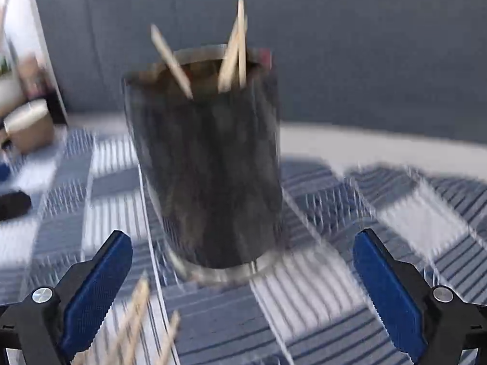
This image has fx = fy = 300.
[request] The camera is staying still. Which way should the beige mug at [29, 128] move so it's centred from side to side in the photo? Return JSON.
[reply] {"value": "right"}
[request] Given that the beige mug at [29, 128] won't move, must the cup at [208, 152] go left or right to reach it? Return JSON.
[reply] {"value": "left"}
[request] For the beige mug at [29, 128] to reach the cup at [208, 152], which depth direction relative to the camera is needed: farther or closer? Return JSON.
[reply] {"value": "closer"}
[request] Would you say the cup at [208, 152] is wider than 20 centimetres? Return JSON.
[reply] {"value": false}
